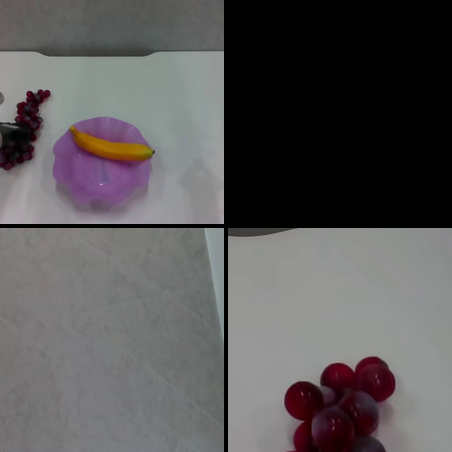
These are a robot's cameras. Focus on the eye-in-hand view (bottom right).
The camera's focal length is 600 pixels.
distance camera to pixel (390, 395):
30 centimeters.
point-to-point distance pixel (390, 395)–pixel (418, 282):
12 centimeters.
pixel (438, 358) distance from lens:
34 centimeters.
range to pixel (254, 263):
41 centimeters.
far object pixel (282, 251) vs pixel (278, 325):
Pixel (282, 251).
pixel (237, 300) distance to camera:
38 centimeters.
